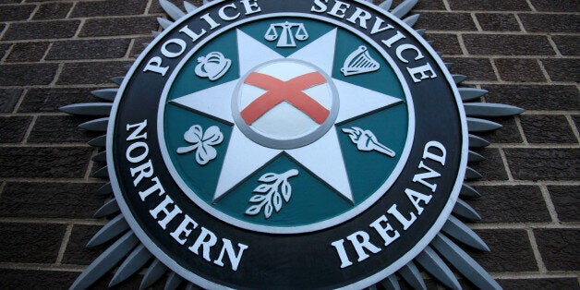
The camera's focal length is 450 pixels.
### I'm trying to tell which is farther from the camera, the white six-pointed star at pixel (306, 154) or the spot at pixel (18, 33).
The spot at pixel (18, 33)

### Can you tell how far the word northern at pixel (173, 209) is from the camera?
35.0in

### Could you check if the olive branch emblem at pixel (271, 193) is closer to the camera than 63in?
Yes

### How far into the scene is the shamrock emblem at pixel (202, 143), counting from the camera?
37.3in

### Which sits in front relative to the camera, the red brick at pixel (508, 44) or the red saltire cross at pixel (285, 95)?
The red saltire cross

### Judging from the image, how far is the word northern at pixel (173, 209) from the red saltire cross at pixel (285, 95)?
13.1in

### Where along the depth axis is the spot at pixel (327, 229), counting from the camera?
33.9in

